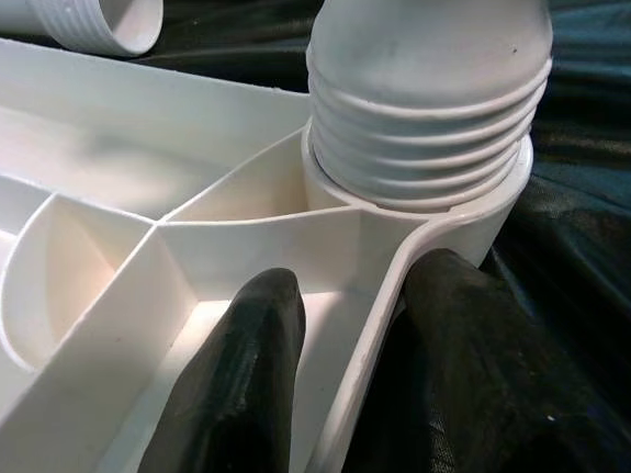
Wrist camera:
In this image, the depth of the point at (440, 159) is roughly 0.089 metres.
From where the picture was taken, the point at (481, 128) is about 0.085 metres away.
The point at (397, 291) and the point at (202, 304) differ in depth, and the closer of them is the point at (397, 291).
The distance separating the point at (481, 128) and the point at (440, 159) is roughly 0.009 metres.
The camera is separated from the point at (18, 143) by 0.202 metres.
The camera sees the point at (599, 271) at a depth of 0.125 metres.
